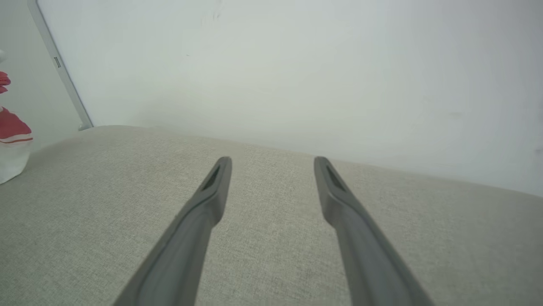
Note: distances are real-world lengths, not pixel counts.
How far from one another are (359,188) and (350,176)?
3.4cm

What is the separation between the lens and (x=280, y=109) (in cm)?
56.4

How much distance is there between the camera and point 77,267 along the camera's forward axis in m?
0.217

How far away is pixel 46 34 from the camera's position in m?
0.704

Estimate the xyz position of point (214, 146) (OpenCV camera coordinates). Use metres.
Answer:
(-0.122, -0.008, 0.453)

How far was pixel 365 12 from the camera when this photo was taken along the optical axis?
0.404 metres

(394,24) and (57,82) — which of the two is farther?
(57,82)

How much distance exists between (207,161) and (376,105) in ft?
1.295

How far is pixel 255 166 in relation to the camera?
37.5 centimetres

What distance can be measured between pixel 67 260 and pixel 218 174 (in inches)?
10.64

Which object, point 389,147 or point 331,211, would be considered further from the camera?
point 389,147

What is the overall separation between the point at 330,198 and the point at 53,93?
1122 millimetres

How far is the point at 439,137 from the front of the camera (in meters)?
0.464

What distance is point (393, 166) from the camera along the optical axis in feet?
1.747

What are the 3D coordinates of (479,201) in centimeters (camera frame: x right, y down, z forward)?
(32.1, 7.9, 30.3)

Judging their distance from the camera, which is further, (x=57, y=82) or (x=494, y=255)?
(x=57, y=82)

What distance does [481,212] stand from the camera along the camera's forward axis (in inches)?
11.12
